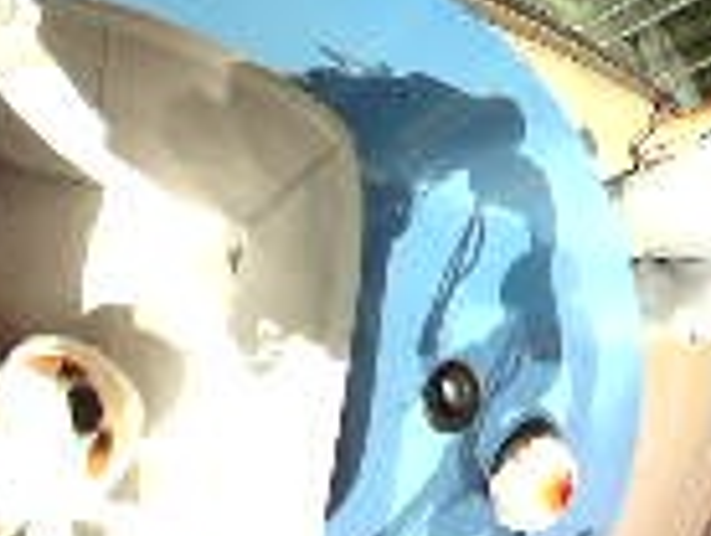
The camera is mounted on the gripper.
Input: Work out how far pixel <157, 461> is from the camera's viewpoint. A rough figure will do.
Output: 219 millimeters
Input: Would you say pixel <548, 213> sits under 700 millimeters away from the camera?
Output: yes
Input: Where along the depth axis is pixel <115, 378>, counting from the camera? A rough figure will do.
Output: 187 millimeters
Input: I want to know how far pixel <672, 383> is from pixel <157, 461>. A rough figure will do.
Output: 3547 millimeters
